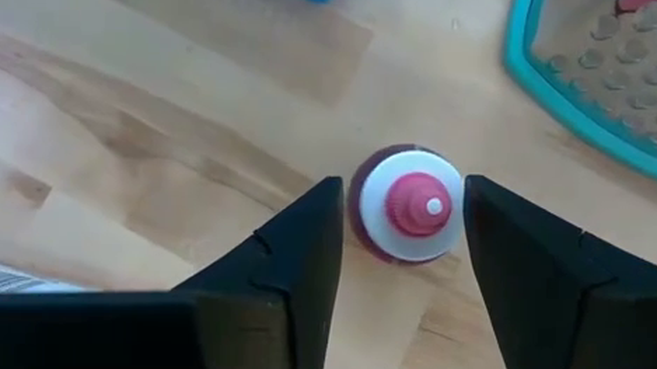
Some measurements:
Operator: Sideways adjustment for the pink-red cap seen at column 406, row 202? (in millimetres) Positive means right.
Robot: -3
